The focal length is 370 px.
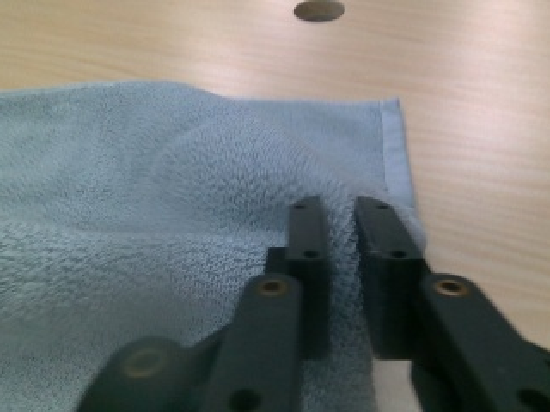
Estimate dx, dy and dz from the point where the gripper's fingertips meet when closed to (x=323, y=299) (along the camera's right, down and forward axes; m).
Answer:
(-0.007, 0.012, -0.031)

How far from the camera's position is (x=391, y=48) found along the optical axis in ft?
0.997

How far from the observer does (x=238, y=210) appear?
0.146 metres

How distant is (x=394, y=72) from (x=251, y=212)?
20.4 cm

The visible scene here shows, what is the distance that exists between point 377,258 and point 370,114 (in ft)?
0.608

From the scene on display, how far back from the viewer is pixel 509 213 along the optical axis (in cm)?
19.6

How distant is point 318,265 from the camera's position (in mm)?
79

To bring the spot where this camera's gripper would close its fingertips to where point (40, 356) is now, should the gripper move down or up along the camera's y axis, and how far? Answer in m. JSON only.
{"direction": "down", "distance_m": 0.045}

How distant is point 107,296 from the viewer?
0.122 m

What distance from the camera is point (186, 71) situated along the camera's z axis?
31.3 centimetres

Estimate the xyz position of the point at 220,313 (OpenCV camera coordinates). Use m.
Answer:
(-0.017, 0.035, 0.122)

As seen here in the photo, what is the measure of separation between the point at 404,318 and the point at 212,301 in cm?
6.5

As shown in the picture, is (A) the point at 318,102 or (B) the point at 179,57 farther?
(B) the point at 179,57

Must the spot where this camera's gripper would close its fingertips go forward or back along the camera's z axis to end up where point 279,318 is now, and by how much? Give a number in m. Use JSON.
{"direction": "back", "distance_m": 0.048}

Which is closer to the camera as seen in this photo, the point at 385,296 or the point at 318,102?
the point at 385,296

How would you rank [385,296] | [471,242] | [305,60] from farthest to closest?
[305,60] > [471,242] > [385,296]

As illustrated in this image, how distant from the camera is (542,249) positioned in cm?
18.1

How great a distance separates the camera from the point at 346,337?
0.092 m

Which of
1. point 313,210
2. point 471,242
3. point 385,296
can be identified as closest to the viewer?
point 385,296

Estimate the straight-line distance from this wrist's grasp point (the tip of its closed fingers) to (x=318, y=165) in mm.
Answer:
33

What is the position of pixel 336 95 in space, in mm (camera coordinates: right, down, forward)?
(46, -82, 274)

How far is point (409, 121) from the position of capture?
0.817 ft

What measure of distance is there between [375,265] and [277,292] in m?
0.023

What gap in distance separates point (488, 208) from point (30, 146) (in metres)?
0.283

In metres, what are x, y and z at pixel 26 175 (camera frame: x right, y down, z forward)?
(-0.148, -0.018, 0.234)

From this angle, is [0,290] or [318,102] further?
[318,102]

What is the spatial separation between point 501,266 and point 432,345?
14.1cm
